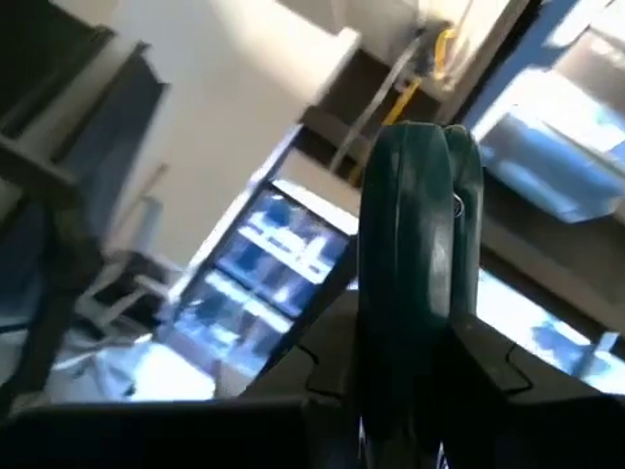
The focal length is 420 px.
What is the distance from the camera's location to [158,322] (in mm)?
2593

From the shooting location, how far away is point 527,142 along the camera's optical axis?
264.4 cm

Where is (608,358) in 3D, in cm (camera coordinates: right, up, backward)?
(251.0, -105.7, -329.5)

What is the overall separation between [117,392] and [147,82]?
6.323 ft

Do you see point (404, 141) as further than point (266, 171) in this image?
No

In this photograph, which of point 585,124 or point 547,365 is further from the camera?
point 585,124

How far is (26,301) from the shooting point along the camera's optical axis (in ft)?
9.411

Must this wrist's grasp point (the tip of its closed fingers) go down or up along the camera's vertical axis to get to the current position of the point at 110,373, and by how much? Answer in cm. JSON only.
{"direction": "down", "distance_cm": 87.3}

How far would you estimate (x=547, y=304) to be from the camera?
338.4cm

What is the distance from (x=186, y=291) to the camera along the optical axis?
3.579 m

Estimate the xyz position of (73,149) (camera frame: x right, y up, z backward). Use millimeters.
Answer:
(-1285, 463, -2417)

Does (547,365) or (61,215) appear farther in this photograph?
(61,215)

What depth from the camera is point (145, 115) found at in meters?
2.923

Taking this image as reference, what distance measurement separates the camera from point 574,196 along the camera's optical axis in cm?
276.7

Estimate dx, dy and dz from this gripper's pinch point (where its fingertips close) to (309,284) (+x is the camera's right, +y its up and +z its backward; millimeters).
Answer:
(-38, -413, -3551)

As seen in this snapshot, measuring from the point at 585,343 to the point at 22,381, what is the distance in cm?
391.9

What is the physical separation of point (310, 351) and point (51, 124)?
9.589 feet

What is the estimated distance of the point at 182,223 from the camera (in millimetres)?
3513

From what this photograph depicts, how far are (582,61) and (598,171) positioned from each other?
87.5cm

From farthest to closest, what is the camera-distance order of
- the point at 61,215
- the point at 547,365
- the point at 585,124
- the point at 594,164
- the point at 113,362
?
the point at 113,362, the point at 594,164, the point at 585,124, the point at 61,215, the point at 547,365

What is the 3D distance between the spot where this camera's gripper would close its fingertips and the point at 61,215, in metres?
0.518

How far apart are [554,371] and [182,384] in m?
3.483

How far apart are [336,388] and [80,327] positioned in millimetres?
3404

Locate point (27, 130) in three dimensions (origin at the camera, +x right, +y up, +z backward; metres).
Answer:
(-1.515, 0.556, -2.414)

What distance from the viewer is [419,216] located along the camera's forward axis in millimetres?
78

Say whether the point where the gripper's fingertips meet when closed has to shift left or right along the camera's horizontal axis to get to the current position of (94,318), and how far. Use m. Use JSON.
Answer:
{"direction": "left", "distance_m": 1.231}

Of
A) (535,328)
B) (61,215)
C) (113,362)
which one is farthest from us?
(535,328)
